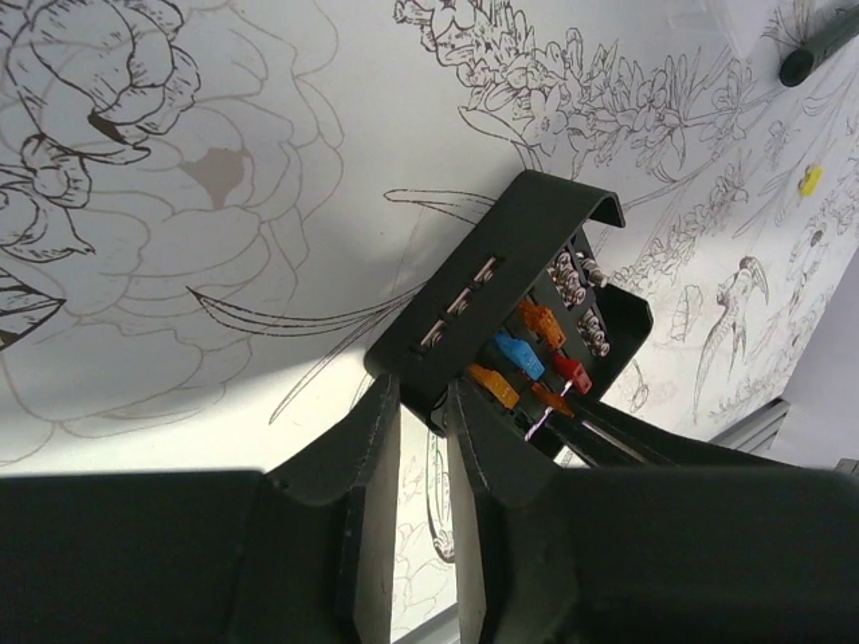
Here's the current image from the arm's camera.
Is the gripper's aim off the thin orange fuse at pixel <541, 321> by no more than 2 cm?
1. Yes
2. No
2.

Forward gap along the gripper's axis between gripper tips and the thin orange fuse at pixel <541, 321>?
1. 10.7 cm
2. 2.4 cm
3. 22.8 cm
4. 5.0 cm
2.

